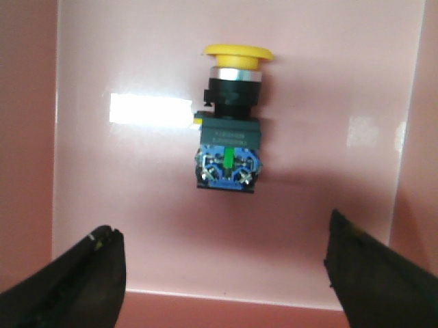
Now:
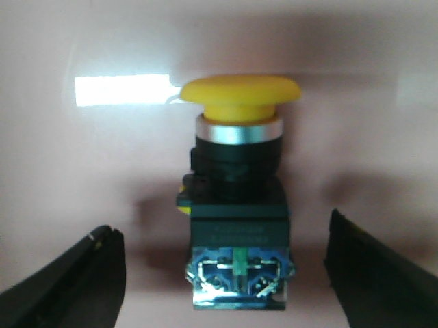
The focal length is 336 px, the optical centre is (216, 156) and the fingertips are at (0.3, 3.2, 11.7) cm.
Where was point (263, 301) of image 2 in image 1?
[240, 186]
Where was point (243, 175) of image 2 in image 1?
[235, 101]
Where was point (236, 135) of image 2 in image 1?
[233, 74]
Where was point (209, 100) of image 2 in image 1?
[219, 51]
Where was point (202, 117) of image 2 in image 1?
[214, 67]
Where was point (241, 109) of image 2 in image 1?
[238, 59]
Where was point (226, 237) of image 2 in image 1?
[222, 139]
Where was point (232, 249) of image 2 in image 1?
[224, 148]
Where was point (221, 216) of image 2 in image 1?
[220, 126]
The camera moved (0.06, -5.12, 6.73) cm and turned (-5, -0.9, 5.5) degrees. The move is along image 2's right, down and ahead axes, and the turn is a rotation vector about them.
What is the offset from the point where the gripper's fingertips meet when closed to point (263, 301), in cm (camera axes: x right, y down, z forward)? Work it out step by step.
In image 1: (240, 186)
Lens distortion: small
Without the rotation = (240, 186) rotated by (5, 0.9, -5.5) degrees = (247, 154)
Disparity in y = 154 - 301 = -147 px
Pixels from centre = 154 - 156 = -2 px
Depth = (focal length * move down - pixels from centre * move ahead) / disparity = (336 * (-5.12) - (-2) * 6.73) / (-147) = (-1720.32 - (-13.46)) / (-147) = -1706.86 / (-147) = 11.6 cm
Right of the camera = (x - centre x) * depth / focal length = (263 - 216) * 11.6 / 336 = 1.6 cm
Down from the camera = (y - centre y) * depth / focal length = (301 - 156) * 11.6 / 336 = 5.0 cm
Offset = (right, down, depth) - fingertips = (1.6, 5.0, 11.6) - (0.3, 3.2, 11.7) = (1.3, 1.8, -0.1) cm
If I closed now, would that point be between the fingertips? maybe
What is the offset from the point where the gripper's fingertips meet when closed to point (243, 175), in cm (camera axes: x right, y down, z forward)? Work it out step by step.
In image 1: (235, 101)
Lens distortion: small
Without the rotation = (235, 101) rotated by (5, 0.9, -5.5) degrees = (234, 68)
Disparity in y = 68 - 175 = -107 px
Pixels from centre = 68 - 156 = -88 px
Depth = (focal length * move down - pixels from centre * move ahead) / disparity = (336 * (-5.12) - (-88) * 6.73) / (-107) = (-1720.32 - (-592.24)) / (-107) = -1128.08 / (-107) = 10.5 cm
Right of the camera = (x - centre x) * depth / focal length = (243 - 216) * 10.5 / 336 = 0.8 cm
Down from the camera = (y - centre y) * depth / focal length = (175 - 156) * 10.5 / 336 = 0.6 cm
Offset = (right, down, depth) - fingertips = (0.8, 0.6, 10.5) - (0.3, 3.2, 11.7) = (0.5, -2.6, -1.2) cm
If I closed now, would that point be between the fingertips? no
